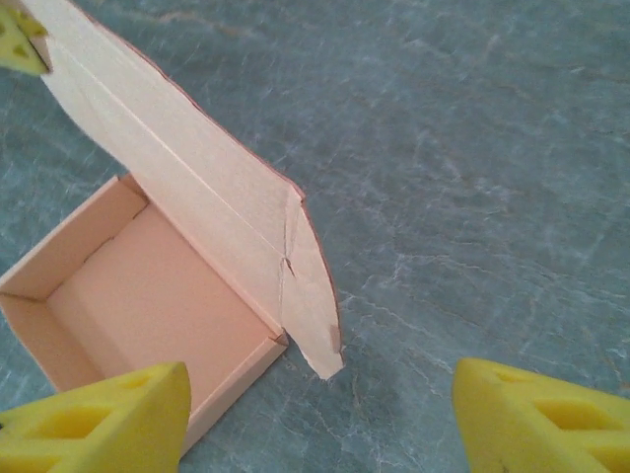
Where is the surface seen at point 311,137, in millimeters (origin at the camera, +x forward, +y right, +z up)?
(295, -3, 76)

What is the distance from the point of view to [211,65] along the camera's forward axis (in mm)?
322

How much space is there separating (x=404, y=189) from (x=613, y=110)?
0.170 m

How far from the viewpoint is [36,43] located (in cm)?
17.8

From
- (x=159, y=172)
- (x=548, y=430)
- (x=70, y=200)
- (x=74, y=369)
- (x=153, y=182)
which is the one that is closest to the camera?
(x=548, y=430)

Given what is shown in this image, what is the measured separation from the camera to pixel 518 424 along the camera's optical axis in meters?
0.066

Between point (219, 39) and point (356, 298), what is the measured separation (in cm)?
25.0

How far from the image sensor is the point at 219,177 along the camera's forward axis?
0.120 m

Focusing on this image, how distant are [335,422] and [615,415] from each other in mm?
193

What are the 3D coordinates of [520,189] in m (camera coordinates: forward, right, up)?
(0.270, 0.145, 0.034)

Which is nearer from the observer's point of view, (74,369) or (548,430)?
(548,430)

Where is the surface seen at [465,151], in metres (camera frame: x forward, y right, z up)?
(0.281, 0.111, 0.063)

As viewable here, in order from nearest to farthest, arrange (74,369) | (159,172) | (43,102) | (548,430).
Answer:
(548,430)
(159,172)
(74,369)
(43,102)

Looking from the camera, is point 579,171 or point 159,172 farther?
point 579,171

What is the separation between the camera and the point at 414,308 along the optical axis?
0.825 feet

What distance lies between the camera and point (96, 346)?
10.14 inches

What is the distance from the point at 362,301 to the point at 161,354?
0.448 ft

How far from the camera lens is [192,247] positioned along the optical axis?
0.269 m

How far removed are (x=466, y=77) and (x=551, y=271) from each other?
0.525ft

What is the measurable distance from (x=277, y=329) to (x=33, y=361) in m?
0.171

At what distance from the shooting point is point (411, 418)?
9.16 inches

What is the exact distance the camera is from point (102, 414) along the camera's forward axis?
0.071 meters

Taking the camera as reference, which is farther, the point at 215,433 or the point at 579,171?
the point at 579,171
